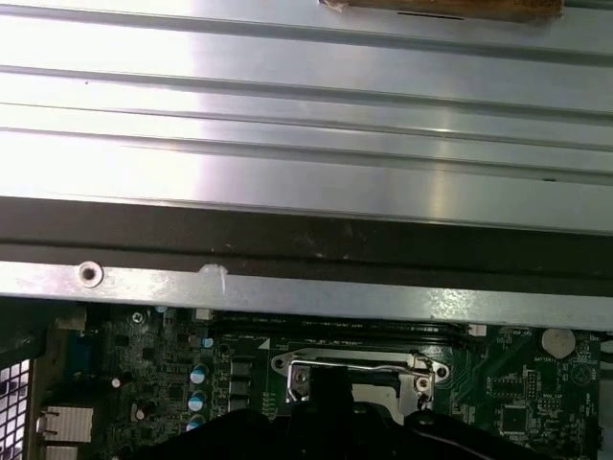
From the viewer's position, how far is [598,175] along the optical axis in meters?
0.25

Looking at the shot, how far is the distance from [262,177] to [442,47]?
14.7 centimetres

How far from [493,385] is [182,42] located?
0.29 m

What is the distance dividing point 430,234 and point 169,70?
0.23m

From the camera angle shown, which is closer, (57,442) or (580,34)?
(57,442)

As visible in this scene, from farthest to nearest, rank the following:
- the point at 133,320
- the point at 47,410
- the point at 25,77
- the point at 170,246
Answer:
1. the point at 25,77
2. the point at 133,320
3. the point at 47,410
4. the point at 170,246

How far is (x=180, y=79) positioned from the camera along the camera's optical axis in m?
0.24

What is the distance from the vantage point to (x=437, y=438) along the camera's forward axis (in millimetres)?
99

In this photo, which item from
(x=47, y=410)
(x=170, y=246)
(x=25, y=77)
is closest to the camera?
(x=170, y=246)

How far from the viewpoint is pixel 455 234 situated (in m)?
0.07

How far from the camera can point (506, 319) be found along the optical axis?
0.07m

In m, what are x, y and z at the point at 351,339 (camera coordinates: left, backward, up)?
(-0.027, -0.217, -0.060)

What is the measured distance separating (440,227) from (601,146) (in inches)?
9.95

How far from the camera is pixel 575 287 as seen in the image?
7.2 centimetres

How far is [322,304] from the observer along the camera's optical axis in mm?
71

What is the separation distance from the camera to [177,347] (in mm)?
215

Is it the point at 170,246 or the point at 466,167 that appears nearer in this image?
the point at 170,246

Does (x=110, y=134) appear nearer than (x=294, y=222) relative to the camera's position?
No

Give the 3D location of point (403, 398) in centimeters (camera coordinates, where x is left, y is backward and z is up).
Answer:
(-5.5, -21.1, -9.2)

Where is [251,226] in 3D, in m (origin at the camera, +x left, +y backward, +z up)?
(0.010, -0.069, 0.001)

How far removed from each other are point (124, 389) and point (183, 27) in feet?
0.74

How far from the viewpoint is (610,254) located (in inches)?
2.80

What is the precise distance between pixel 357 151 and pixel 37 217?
0.20 meters
